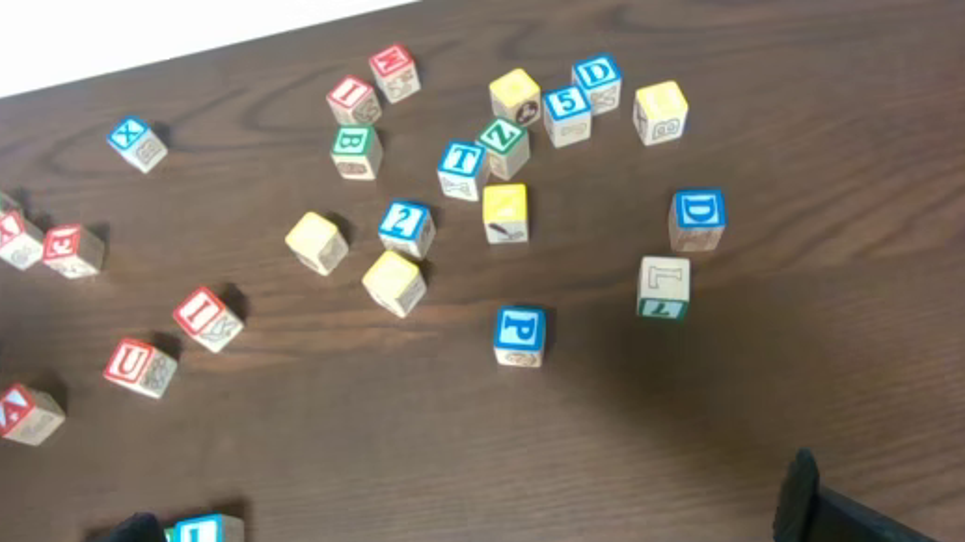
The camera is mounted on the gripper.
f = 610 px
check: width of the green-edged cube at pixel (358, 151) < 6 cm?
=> Yes
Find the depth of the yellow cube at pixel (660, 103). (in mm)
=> 443
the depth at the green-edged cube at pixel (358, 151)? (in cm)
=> 46.8
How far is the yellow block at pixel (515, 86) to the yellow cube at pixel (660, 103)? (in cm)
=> 11.1
